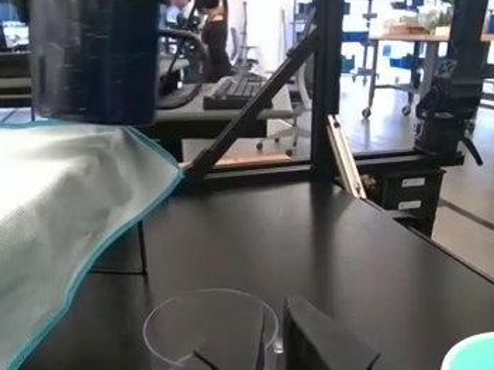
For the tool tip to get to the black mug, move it 9 centimetres left, 9 centimetres up and 21 centimetres forward.
